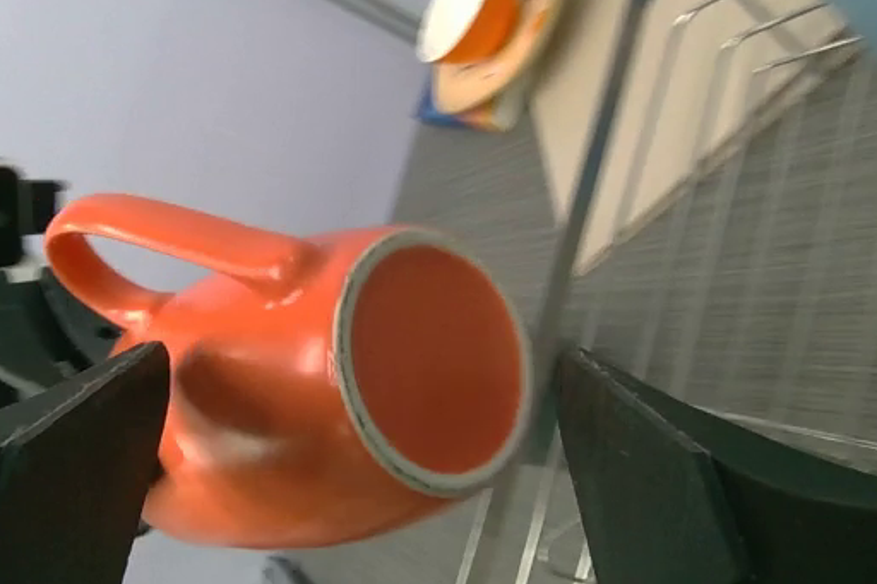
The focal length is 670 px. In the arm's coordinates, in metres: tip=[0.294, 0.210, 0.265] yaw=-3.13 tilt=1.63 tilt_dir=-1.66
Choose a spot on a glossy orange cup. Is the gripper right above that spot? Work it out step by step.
Glossy orange cup: pixel (351, 394)
Spot straight below the gripper: (358, 362)
Error right in the image ≈ 0.014 m
Error up in the image ≈ -0.021 m
Image right, in the arm's axes = (cos(yaw), sin(yaw)) = (cos(-3.13), sin(-3.13)) = (-1.000, -0.012)
Image up, in the arm's axes = (-sin(yaw), cos(yaw)) = (0.012, -1.000)
Move = error right * image right + error up * image up = 0.014 * (-1.000, -0.012) + (-0.021) * (0.012, -1.000) = (-0.014, 0.021) m
Target = tip + move = (0.294, 0.210) + (-0.014, 0.021) = (0.280, 0.231) m
Length of the move = sqrt((-0.014)^2 + 0.021^2) = 0.025 m
Lined up (within 0.02 m)? 0.025 >= 0.02, so no
